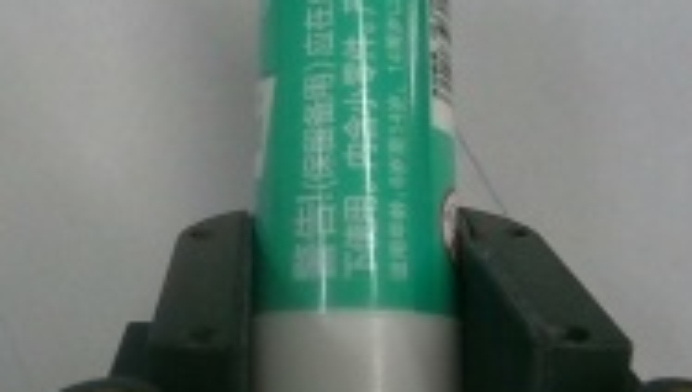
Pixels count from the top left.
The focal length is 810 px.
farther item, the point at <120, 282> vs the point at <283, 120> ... the point at <120, 282>
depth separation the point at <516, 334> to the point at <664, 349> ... 6.9 centimeters
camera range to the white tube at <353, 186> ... 8.2 centimeters
